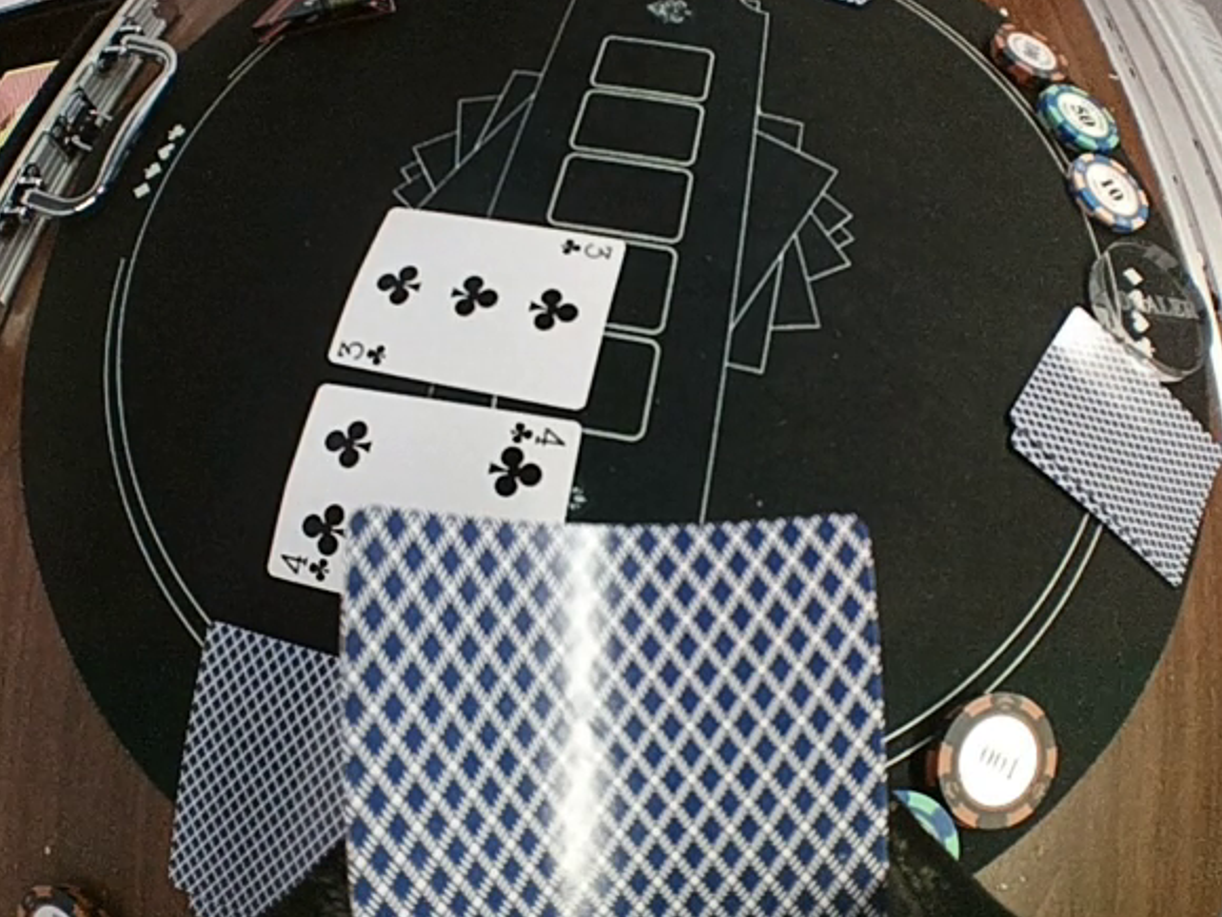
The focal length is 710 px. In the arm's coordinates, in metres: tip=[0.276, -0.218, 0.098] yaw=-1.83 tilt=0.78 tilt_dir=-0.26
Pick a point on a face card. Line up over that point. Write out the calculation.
Face card: pixel (481, 306)
Spot straight below the gripper: (641, 812)
Error right in the picture ≈ -0.051 m
Error up in the picture ≈ 0.133 m
Picture right, in the arm's axes = (cos(yaw), sin(yaw)) = (cos(-1.83), sin(-1.83)) = (-0.256, -0.967)
Picture up, in the arm's axes = (-sin(yaw), cos(yaw)) = (0.967, -0.256)
Move = error right × picture right + error up × picture up = -0.051 × (-0.256, -0.967) + 0.133 × (0.967, -0.256) = (0.142, 0.015) m
Goal = tip + move = (0.276, -0.218) + (0.142, 0.015) = (0.418, -0.203) m
Length of the move = √(0.142² + 0.015²) = 0.143 m
Already lined up (within 0.02 m)? 0.143 ≥ 0.02, so no
